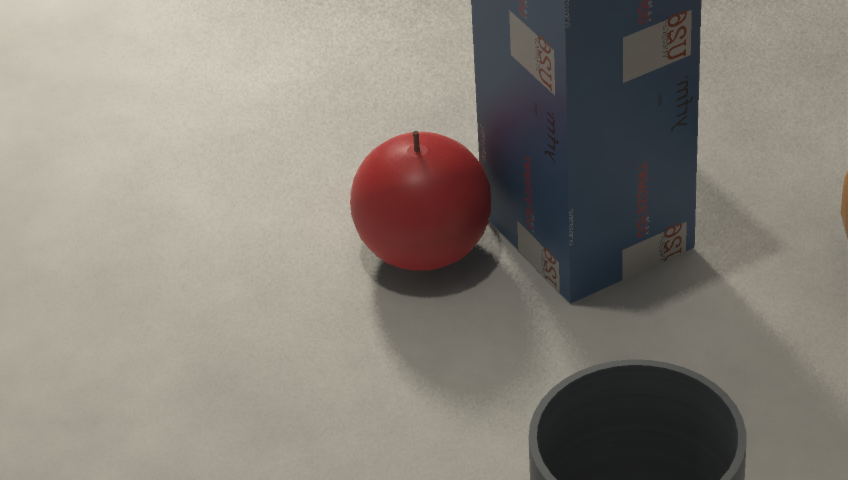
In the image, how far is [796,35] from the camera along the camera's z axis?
1177mm

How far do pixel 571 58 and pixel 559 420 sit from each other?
0.155 metres

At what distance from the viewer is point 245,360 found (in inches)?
40.20

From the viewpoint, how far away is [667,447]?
91.0 cm

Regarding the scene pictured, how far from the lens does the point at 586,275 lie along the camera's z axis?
1.031 meters

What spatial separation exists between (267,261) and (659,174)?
185 millimetres

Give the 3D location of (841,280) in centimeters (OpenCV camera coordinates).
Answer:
(18.5, 1.8, 103.9)

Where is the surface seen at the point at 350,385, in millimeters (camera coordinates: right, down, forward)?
(-31, 62, 1006)

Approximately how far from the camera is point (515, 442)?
97.5 centimetres

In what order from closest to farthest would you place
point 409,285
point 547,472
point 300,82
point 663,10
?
1. point 547,472
2. point 663,10
3. point 409,285
4. point 300,82

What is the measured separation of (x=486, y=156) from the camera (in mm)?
1056

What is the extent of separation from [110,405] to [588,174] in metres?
0.226

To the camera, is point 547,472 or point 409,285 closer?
point 547,472

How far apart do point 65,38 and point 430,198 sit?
0.280 m

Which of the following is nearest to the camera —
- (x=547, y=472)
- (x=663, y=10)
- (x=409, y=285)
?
(x=547, y=472)

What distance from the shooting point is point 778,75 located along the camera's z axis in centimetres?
115.3

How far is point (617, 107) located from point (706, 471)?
0.544 feet

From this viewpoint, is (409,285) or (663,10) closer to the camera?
(663,10)

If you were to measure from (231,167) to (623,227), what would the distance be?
0.674 ft

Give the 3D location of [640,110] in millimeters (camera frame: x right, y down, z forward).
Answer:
(91, -54, 989)

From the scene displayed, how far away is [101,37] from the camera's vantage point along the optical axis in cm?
120.8

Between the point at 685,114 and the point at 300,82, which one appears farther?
the point at 300,82

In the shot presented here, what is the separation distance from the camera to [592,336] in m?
1.020
